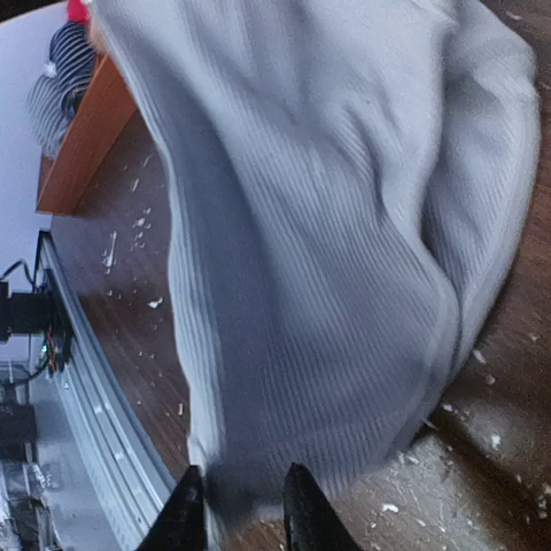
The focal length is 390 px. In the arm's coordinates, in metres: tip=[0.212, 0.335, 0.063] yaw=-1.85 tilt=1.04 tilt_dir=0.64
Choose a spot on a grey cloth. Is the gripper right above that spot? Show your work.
Grey cloth: pixel (347, 142)
Spot straight below the gripper: (245, 482)
Gap right in the image ≈ 0.010 m
Gap up in the image ≈ 0.100 m
Image right, in the arm's axes = (cos(yaw), sin(yaw)) = (cos(-1.85), sin(-1.85)) = (-0.276, -0.961)
Image up, in the arm's axes = (-sin(yaw), cos(yaw)) = (0.961, -0.276)
Move = gap right · image right + gap up · image up = 0.010 · (-0.276, -0.961) + 0.100 · (0.961, -0.276) = (0.093, -0.037) m
Target = tip + move = (0.212, 0.335) + (0.093, -0.037) = (0.305, 0.298) m
Length of the move = √(0.093² + (-0.037)²) = 0.100 m
Lined up (within 0.02 m)? 0.100 ≥ 0.02, so no
